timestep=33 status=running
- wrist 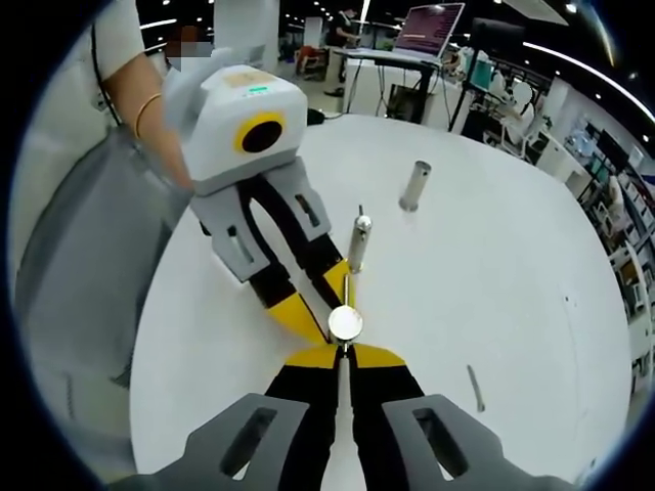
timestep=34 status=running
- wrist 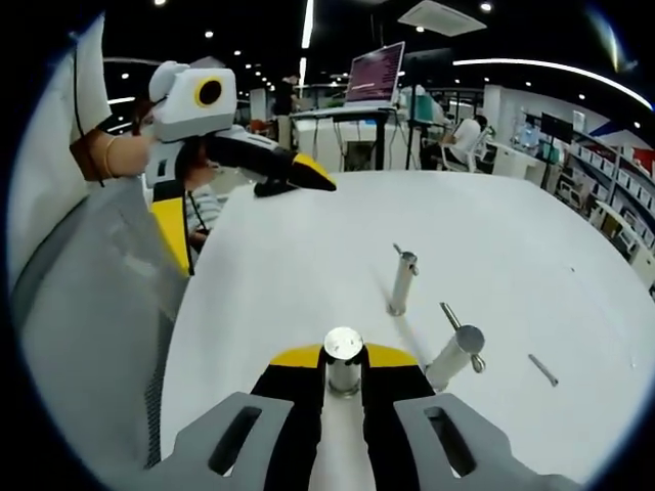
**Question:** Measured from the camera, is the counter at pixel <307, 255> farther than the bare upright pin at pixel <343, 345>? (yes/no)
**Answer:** Yes.

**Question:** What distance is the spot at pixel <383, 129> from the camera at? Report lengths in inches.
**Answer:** 29.2

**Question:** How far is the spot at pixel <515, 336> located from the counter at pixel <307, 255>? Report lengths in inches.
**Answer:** 10.0

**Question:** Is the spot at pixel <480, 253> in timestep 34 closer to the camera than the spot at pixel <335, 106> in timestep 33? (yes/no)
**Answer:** Yes.

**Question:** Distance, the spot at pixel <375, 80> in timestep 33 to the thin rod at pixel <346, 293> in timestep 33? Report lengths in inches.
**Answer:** 77.7

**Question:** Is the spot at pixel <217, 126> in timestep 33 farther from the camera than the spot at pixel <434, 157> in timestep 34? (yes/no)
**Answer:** No.

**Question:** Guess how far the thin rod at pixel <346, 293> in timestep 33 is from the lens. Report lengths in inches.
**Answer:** 5.6

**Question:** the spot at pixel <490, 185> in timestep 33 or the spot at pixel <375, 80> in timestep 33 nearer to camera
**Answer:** spot at pixel <490, 185> in timestep 33

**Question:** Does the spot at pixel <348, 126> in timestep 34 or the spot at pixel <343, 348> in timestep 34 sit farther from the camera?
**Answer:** spot at pixel <348, 126> in timestep 34

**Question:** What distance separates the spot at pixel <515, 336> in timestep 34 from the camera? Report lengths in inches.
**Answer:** 5.8

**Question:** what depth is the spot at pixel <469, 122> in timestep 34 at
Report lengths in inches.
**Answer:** 66.4

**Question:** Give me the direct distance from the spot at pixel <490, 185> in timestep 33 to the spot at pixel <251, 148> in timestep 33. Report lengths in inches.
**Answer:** 16.6

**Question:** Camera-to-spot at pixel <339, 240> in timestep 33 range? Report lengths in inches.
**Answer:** 8.9

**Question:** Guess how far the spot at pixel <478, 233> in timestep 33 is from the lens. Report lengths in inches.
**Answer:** 9.9

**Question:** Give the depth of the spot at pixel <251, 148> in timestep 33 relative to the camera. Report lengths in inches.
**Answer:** 3.8

